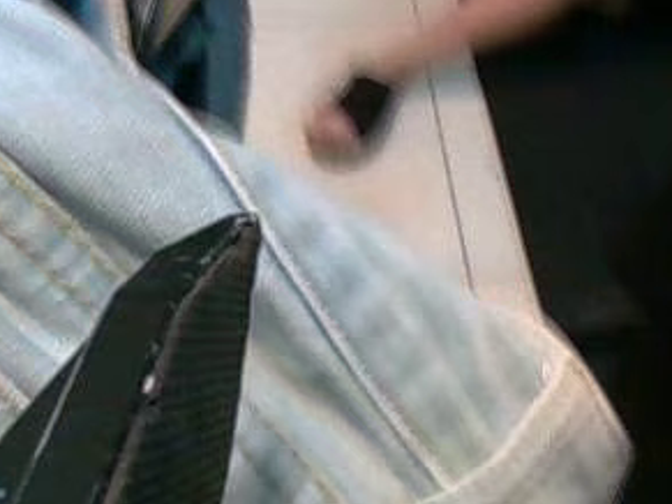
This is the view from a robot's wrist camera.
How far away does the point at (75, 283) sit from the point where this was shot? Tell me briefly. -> The range from the camera to the point at (75, 283) is 15.0cm.
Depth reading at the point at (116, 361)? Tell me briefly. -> From where the picture was taken, the point at (116, 361) is about 8.6cm away.
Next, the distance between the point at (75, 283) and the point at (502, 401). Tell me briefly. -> Measured in 3D, the distance from the point at (75, 283) to the point at (502, 401) is 9.5cm.
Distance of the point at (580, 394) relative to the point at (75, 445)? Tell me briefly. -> The point at (580, 394) lies at a distance from the point at (75, 445) of about 15.5cm.
